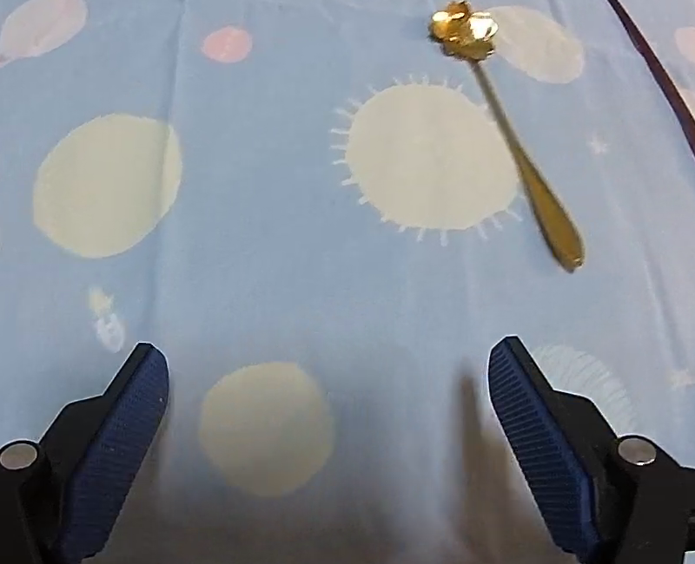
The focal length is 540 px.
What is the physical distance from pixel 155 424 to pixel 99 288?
4.8cm

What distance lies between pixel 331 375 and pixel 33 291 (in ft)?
0.29

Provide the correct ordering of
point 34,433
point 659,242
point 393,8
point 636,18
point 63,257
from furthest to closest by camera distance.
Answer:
point 636,18 → point 393,8 → point 659,242 → point 63,257 → point 34,433

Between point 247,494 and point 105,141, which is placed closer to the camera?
point 247,494

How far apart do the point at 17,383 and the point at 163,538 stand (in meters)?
0.06

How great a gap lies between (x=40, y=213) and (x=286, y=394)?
0.310 ft

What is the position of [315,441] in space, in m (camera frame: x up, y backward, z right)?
(-0.041, -0.131, -0.008)

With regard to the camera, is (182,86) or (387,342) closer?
(387,342)

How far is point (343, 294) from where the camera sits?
14.9cm

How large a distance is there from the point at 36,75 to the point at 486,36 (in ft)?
0.58

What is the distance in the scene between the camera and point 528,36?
0.21m

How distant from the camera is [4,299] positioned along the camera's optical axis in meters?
0.13

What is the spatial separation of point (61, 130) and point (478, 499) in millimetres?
174

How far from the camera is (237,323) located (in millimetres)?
142

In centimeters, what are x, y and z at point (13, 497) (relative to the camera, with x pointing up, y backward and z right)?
(-3.5, -6.5, -4.9)

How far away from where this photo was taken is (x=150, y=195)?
15.5 centimetres

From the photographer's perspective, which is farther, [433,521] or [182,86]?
[182,86]

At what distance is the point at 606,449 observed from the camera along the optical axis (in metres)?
0.08

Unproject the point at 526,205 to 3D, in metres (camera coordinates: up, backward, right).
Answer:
(0.024, -0.169, 0.059)

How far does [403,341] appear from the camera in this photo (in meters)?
0.14

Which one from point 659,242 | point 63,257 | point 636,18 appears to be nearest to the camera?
point 63,257

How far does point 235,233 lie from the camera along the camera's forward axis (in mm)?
153

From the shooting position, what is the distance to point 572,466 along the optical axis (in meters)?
0.08
